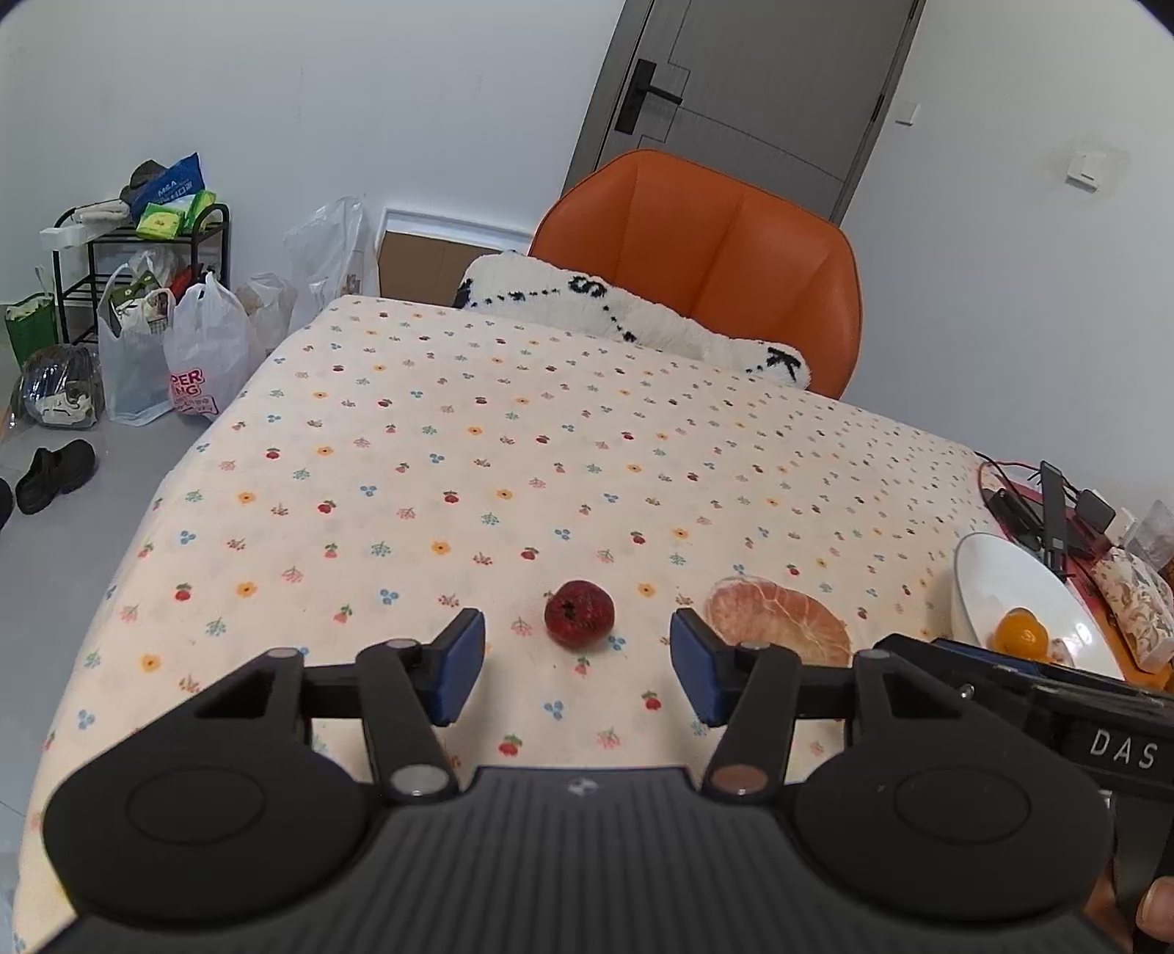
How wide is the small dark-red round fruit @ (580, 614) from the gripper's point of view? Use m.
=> 0.026 m
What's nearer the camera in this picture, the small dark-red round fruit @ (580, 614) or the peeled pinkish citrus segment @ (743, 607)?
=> the small dark-red round fruit
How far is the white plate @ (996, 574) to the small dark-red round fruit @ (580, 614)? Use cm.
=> 30.3 cm
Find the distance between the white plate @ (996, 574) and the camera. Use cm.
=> 29.1 cm
